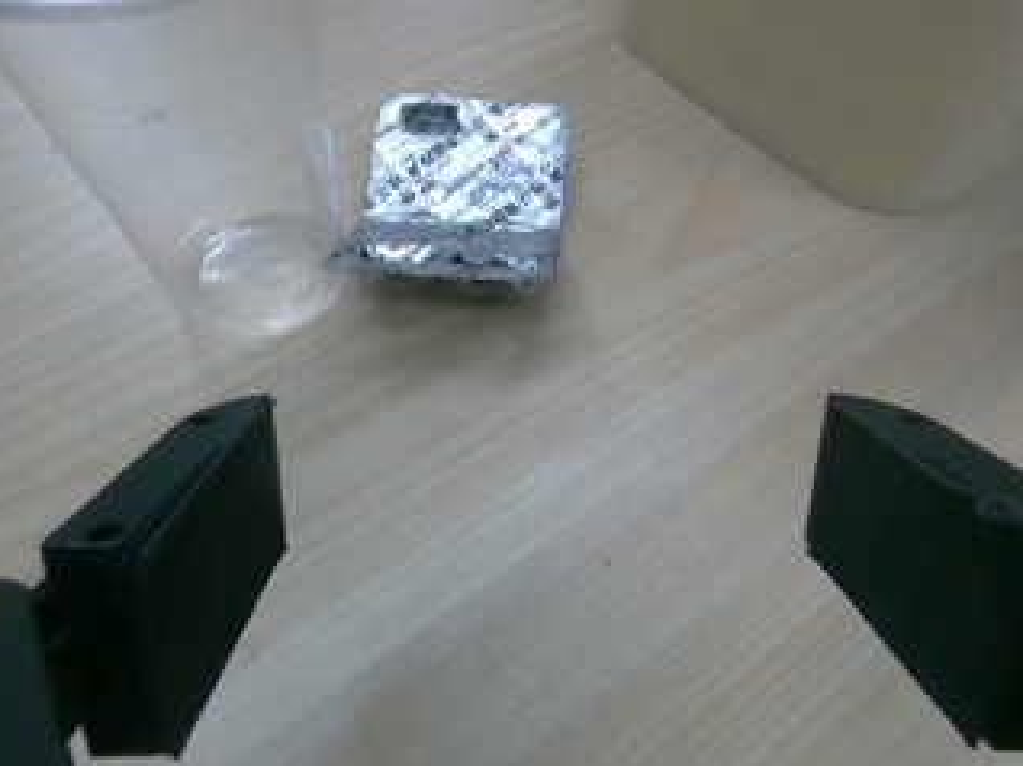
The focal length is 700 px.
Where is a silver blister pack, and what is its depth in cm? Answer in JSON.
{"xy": [458, 223], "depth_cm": 20.0}
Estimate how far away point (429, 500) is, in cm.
16.0
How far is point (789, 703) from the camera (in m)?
0.137
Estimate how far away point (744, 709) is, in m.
0.136
